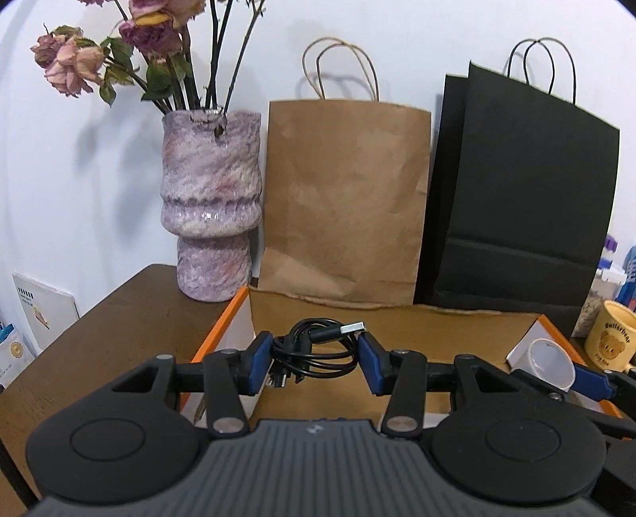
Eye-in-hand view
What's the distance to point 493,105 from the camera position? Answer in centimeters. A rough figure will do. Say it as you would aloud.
Twenty-four centimetres
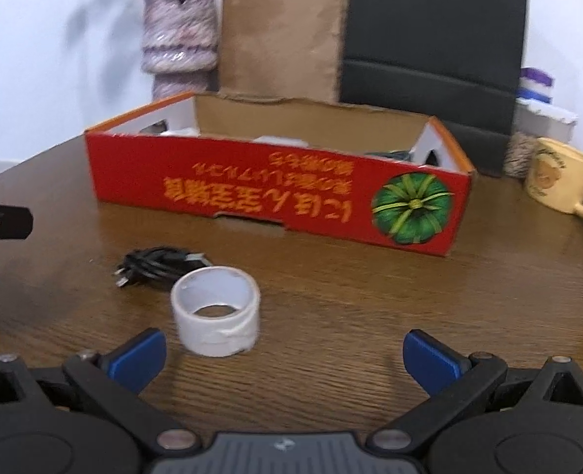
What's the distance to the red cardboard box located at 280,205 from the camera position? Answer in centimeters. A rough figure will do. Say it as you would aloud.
Twenty-eight centimetres
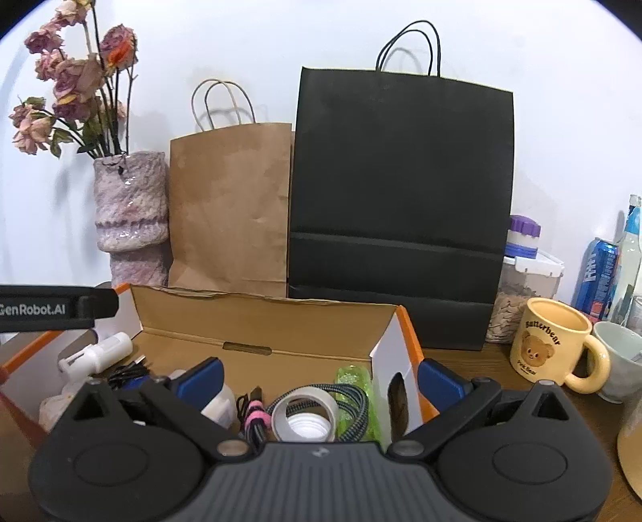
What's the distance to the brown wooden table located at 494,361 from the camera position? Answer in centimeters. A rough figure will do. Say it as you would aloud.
Thirty-two centimetres
